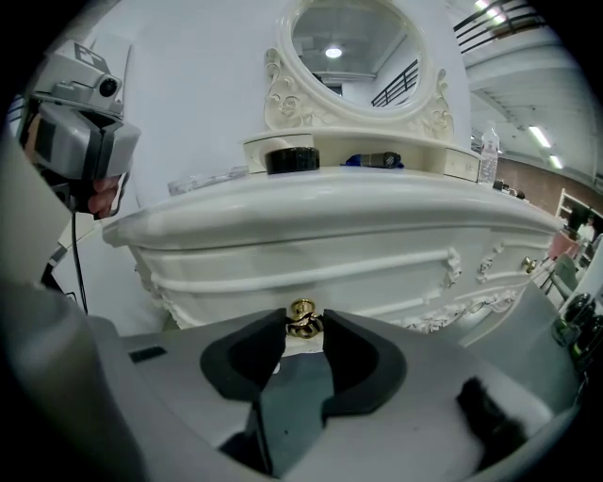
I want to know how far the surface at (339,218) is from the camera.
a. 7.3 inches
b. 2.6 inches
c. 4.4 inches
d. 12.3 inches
b
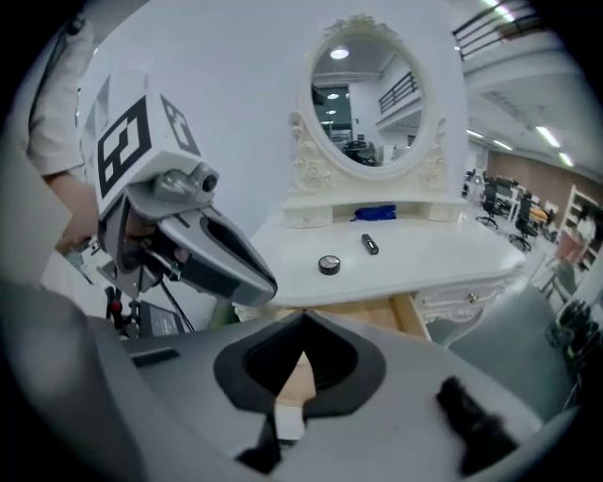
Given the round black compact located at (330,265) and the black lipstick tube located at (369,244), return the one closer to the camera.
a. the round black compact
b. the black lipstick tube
a
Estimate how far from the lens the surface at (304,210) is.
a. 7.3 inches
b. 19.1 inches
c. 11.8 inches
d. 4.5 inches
b
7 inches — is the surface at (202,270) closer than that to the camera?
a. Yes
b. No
a
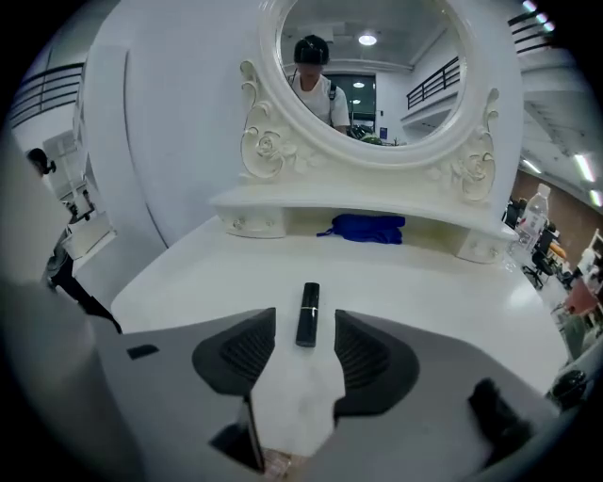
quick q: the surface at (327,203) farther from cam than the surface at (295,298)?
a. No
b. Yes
b
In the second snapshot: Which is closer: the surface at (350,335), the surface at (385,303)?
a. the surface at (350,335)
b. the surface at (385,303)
a
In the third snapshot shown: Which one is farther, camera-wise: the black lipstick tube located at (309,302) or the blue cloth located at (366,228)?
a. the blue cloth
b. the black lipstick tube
a
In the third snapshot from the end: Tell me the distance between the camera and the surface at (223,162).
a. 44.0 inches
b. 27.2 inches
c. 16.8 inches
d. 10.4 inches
c
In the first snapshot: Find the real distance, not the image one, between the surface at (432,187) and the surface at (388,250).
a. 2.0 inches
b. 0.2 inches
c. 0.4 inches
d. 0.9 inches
a
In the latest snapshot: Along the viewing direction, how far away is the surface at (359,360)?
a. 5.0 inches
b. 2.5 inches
b
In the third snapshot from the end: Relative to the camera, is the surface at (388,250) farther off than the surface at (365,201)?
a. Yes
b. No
a
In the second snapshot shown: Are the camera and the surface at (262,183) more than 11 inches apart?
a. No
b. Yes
b
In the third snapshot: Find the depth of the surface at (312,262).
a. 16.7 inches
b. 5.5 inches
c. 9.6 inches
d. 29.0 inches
c
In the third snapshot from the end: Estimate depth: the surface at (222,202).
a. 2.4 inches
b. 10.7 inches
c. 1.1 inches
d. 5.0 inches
a
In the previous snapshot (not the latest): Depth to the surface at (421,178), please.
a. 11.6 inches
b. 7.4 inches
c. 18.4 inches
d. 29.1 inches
c
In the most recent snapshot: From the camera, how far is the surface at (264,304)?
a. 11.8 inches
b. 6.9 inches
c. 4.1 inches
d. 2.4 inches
b
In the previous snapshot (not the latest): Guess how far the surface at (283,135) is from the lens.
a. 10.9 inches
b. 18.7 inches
b
